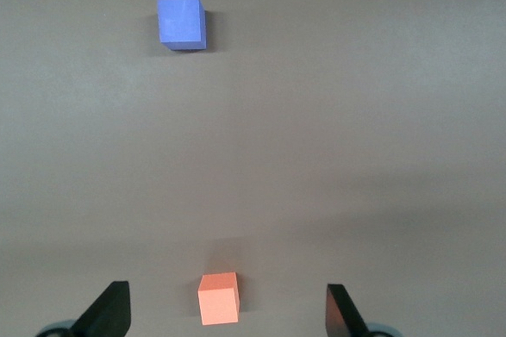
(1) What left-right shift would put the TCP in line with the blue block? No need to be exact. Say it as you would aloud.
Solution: Nine centimetres to the left.
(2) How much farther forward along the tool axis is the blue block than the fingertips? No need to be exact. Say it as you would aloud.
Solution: Thirty-four centimetres.
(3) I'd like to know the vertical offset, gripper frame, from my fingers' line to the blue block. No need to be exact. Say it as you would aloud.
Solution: Twenty-two centimetres up.
